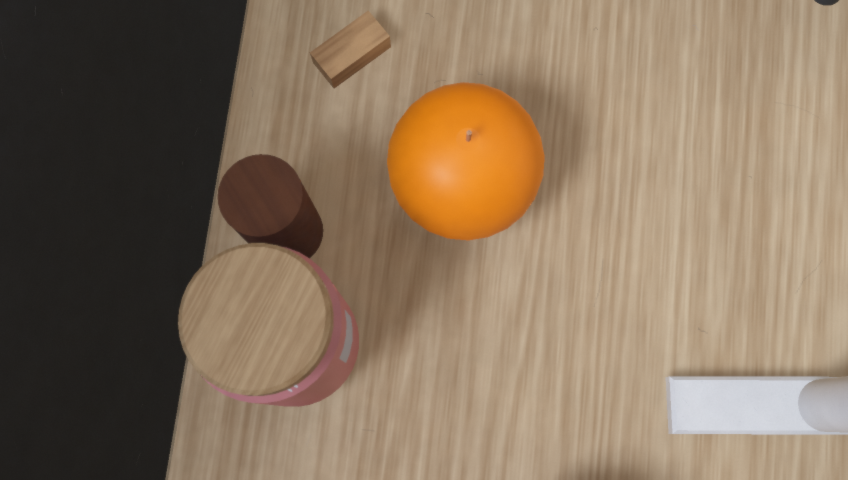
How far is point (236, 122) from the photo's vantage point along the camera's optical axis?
1.672 ft

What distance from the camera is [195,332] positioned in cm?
36.4

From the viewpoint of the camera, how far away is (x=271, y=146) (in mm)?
506

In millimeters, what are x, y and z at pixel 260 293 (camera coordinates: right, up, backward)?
(-68, -22, -368)

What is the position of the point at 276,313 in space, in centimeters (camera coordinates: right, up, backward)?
(-6.2, -3.1, -36.6)

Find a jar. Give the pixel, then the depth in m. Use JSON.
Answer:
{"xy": [267, 327], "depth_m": 0.365}

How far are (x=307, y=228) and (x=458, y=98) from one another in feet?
0.330

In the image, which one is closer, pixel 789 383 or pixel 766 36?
pixel 789 383

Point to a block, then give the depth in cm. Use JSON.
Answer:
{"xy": [351, 49], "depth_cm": 50.2}

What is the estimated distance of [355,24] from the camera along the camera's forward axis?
505mm

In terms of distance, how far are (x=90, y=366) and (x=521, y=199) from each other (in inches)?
20.08

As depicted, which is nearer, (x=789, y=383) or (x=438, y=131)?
(x=438, y=131)

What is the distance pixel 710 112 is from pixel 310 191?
0.235 m

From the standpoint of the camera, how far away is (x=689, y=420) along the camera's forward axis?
0.461 metres

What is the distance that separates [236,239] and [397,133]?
11.7cm

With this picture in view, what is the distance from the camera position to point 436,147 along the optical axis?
1.404ft

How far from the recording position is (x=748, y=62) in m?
0.514

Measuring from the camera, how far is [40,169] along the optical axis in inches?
25.68

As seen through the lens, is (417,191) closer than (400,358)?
Yes
